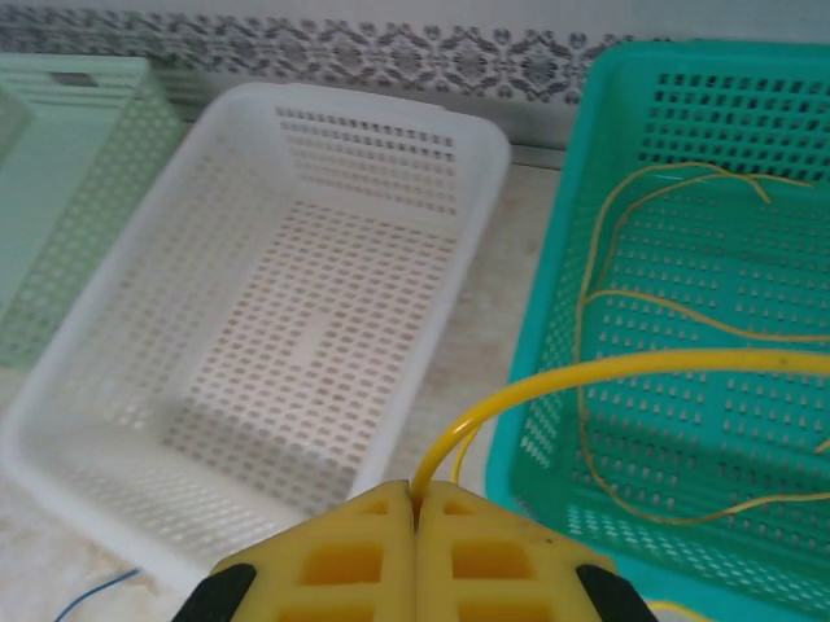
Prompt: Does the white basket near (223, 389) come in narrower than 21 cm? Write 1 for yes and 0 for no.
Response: 0

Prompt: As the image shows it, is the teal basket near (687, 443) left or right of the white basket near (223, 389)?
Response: Right.

